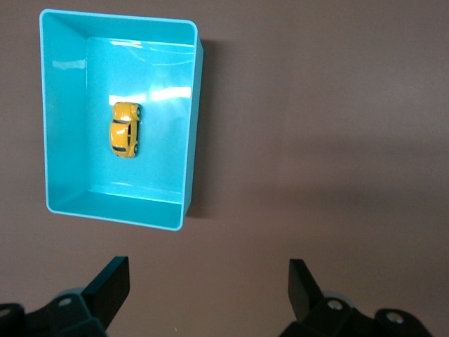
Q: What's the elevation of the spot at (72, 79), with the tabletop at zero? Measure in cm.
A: ~3.4 cm
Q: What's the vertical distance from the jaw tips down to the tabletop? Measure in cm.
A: ~36.0 cm
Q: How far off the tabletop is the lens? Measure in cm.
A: ~50.7 cm
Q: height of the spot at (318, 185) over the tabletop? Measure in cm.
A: ~0.0 cm
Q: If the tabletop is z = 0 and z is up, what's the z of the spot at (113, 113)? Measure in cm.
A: ~2.2 cm
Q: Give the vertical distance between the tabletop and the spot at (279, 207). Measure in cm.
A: ~0.0 cm
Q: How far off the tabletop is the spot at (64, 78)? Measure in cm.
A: ~5.5 cm
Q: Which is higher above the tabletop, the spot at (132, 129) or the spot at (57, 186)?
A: the spot at (57, 186)
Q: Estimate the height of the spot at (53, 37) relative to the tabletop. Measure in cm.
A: ~7.7 cm
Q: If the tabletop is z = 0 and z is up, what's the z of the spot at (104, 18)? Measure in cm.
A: ~9.2 cm
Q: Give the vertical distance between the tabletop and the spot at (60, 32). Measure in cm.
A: ~6.3 cm
